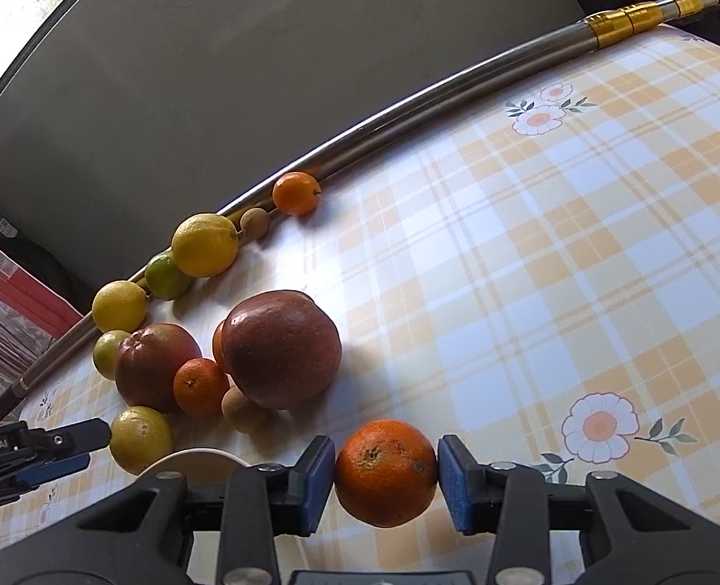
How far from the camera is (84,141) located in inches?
50.91

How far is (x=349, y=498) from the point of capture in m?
0.13

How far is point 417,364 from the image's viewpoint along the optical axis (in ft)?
0.75

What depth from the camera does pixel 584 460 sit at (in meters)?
0.15

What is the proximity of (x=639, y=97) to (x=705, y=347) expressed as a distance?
200 mm

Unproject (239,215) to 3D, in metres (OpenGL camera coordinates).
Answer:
(-0.112, 0.073, -0.420)

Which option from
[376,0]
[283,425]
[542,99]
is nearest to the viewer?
[283,425]

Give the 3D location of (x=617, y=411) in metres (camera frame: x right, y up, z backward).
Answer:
(0.102, -0.046, -0.159)

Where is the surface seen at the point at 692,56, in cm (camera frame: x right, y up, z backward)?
(25.3, 19.2, -25.6)

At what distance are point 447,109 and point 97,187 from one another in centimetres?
145.8

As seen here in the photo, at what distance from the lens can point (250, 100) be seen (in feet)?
4.27

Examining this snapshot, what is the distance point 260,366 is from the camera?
0.22m

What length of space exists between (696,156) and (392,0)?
119.3 cm

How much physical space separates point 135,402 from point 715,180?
389mm

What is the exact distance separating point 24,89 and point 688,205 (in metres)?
1.69

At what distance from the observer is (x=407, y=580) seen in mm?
55

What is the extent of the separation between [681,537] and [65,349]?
63.7cm

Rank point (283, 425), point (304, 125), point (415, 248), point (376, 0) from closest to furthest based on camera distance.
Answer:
point (283, 425)
point (415, 248)
point (376, 0)
point (304, 125)

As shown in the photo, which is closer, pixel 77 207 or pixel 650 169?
pixel 650 169

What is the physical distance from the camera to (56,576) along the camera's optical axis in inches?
1.89

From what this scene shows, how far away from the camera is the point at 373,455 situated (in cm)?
12.8

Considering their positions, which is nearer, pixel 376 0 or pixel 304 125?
pixel 376 0

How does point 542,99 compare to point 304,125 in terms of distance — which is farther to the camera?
point 304,125
